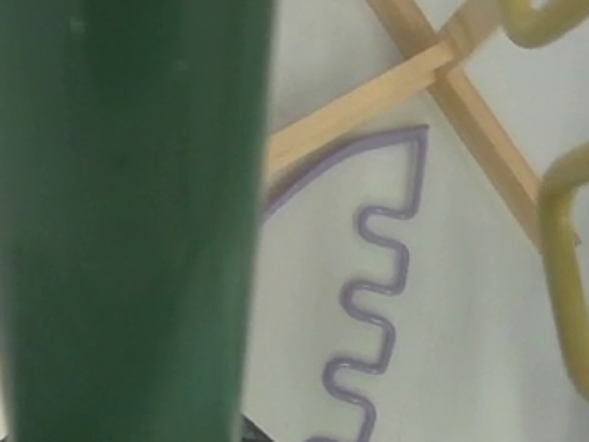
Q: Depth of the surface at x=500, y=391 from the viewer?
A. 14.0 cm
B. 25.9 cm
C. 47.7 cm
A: C
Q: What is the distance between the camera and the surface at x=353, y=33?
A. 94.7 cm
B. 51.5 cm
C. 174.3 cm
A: B
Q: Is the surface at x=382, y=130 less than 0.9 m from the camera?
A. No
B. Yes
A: B
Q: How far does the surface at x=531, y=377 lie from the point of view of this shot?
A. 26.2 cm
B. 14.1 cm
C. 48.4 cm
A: C
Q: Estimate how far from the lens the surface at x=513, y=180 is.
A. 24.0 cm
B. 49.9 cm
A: B
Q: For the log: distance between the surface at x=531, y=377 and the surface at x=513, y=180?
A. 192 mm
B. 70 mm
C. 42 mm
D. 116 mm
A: D
